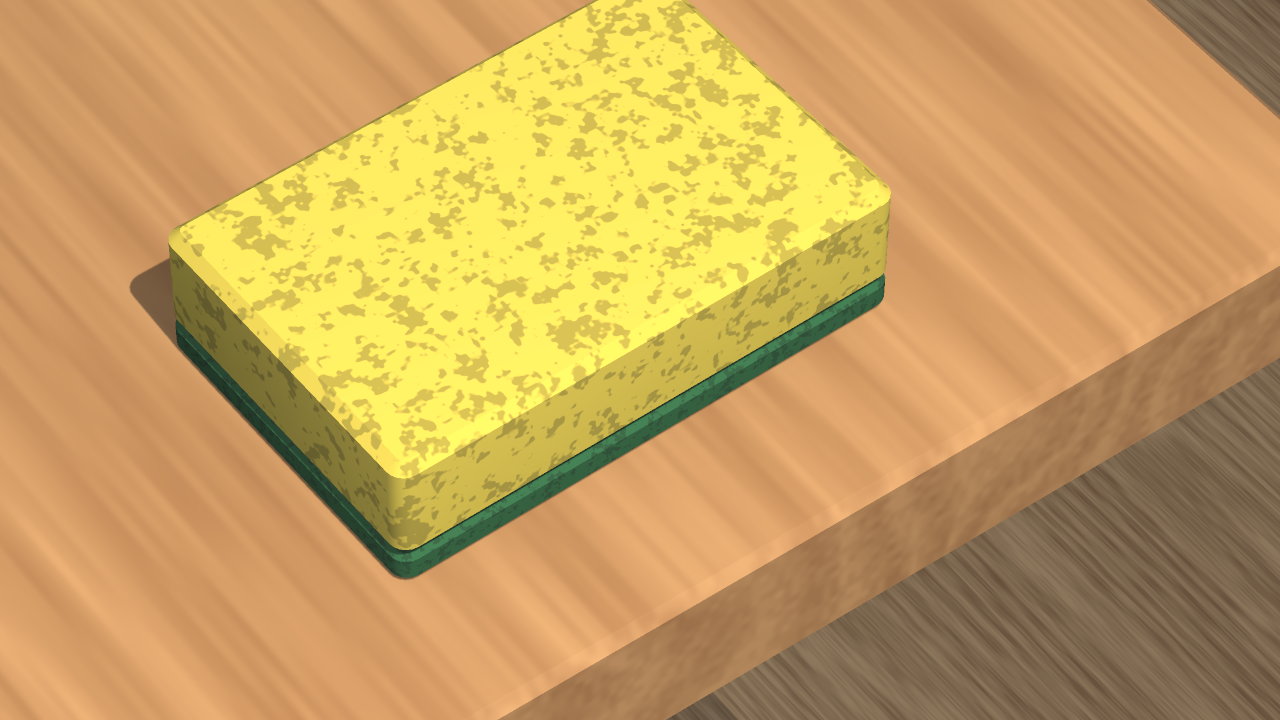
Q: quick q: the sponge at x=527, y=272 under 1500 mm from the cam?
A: Yes.
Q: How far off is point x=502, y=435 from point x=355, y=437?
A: Approx. 23 mm.
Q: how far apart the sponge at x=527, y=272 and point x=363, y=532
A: Approx. 49 mm.
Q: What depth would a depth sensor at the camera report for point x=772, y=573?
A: Approx. 858 mm.
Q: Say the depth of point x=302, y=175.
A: Approx. 868 mm.
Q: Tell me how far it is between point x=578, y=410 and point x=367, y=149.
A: Approx. 60 mm.
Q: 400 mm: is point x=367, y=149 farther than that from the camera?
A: Yes.
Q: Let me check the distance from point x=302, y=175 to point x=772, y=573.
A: Approx. 100 mm.
